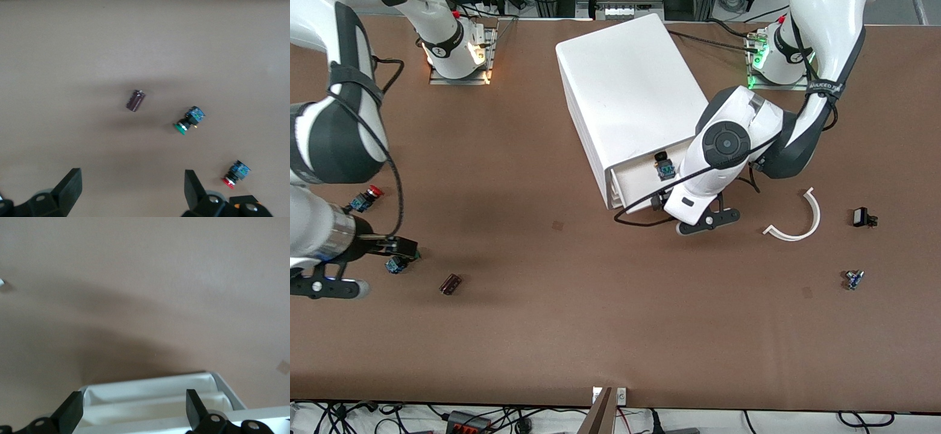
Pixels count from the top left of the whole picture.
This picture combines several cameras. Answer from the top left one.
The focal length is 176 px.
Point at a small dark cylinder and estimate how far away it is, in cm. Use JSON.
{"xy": [135, 101], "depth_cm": 43.9}
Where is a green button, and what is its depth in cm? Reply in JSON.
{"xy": [189, 120], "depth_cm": 45.9}
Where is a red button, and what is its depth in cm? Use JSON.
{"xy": [235, 173], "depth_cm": 49.5}
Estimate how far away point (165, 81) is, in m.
0.456
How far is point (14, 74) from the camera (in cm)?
43.4
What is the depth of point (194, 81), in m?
0.460
